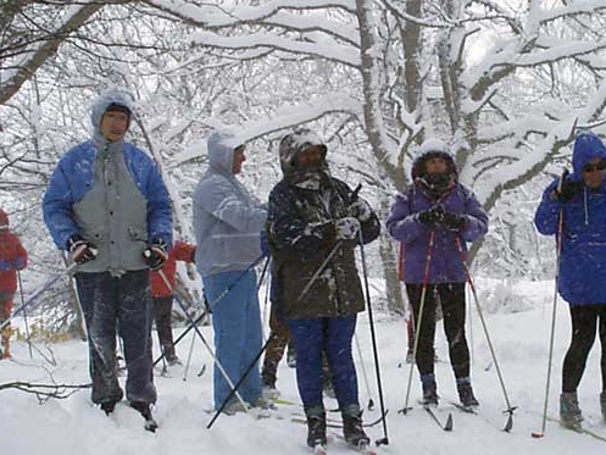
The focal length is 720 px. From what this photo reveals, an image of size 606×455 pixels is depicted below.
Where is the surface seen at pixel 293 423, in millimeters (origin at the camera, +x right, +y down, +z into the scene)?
(-61, 1370, 5111)

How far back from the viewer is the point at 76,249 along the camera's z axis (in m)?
4.48

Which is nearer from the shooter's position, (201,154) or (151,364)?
(151,364)

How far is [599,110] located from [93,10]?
6.32 m

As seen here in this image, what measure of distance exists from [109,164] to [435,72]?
8.08m

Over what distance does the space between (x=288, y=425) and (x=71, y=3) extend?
10.5 ft

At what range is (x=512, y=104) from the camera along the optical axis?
14.9m

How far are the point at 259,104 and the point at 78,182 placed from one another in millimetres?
10852

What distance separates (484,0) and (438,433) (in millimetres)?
7817

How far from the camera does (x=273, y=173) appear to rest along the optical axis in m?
15.9

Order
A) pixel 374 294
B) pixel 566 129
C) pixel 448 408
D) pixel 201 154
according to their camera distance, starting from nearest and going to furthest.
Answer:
pixel 448 408
pixel 566 129
pixel 201 154
pixel 374 294

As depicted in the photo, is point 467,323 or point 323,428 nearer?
point 323,428

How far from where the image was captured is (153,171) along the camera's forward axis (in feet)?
16.7

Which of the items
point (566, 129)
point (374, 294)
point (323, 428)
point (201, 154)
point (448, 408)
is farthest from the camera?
point (374, 294)

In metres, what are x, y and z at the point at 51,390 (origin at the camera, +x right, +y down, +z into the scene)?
(-1.75, 1.14, 5.25)

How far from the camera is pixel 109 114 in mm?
4824

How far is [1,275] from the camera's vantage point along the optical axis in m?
10.1

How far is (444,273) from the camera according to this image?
18.1 feet

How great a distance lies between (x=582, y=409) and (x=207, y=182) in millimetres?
3397

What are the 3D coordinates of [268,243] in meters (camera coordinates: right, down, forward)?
(-0.21, 0.10, 4.63)

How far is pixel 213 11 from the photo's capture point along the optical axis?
28.5 feet

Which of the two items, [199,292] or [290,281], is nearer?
[290,281]

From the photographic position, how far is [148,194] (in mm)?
5016
